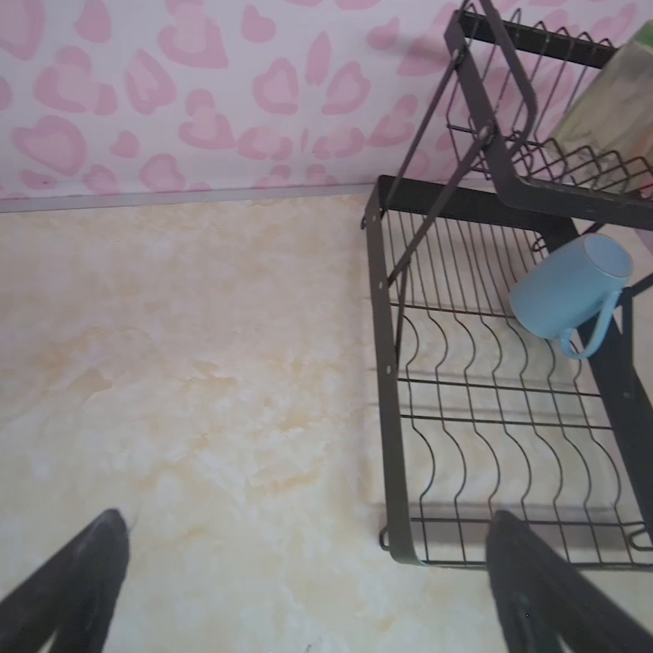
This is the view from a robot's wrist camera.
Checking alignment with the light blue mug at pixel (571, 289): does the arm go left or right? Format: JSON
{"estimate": "right"}
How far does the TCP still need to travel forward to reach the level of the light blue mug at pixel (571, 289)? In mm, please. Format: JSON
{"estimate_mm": 314}
